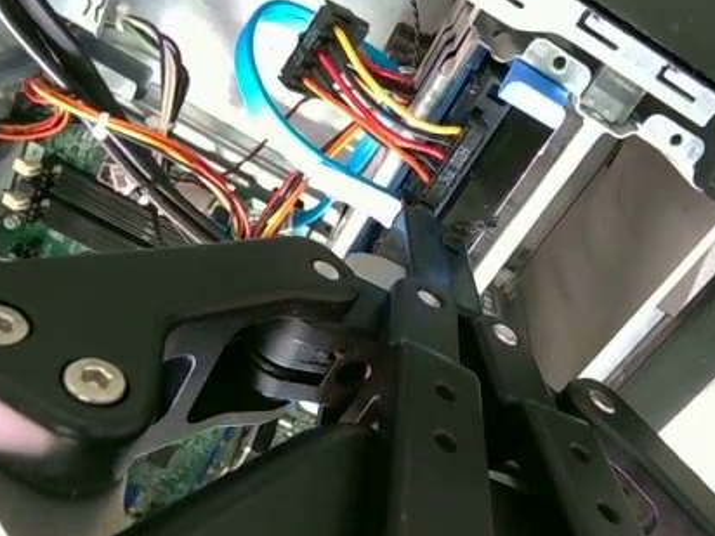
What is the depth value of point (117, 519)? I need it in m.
It's 0.072 meters away.
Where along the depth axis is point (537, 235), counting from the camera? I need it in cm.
About 35.1 centimeters.
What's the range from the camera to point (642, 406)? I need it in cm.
Maybe 19.0 centimeters.
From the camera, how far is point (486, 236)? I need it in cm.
That's 19.5 centimeters.
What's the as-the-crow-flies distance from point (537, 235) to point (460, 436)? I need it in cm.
I get 28.0 centimeters.
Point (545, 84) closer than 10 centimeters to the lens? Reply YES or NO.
NO
